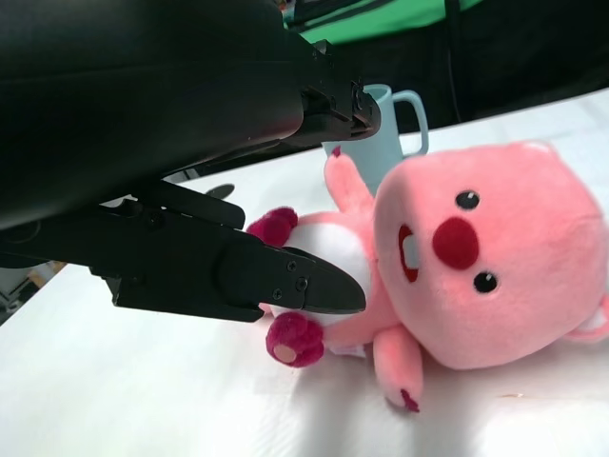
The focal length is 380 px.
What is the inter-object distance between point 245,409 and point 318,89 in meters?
0.210

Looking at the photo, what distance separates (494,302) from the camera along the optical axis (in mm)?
157

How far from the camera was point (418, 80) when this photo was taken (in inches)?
32.04

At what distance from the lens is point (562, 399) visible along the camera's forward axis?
7.40 inches

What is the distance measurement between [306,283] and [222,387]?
180mm

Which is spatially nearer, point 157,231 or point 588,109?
point 157,231

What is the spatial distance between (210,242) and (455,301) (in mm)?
110

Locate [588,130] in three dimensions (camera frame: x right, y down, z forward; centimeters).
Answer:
(28.4, -10.0, 38.0)

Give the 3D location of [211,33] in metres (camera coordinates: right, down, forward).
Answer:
(-0.018, -0.035, 0.067)

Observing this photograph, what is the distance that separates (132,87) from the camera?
0.058 metres

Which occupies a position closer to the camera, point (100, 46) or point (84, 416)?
point (100, 46)

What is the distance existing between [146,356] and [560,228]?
313 millimetres

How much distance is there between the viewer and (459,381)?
21.3cm

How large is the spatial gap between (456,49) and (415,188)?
0.710 metres

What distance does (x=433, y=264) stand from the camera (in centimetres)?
16.2

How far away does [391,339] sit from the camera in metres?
0.206

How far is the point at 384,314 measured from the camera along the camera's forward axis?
20.7 centimetres

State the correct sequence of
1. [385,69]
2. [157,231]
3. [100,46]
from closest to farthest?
1. [100,46]
2. [157,231]
3. [385,69]

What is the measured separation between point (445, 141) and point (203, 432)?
404 millimetres

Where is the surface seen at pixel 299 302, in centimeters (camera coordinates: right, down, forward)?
(-0.3, 2.4, 12.3)

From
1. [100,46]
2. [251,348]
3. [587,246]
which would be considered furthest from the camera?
[251,348]

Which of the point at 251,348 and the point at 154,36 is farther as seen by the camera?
the point at 251,348

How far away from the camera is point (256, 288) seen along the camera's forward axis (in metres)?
0.113
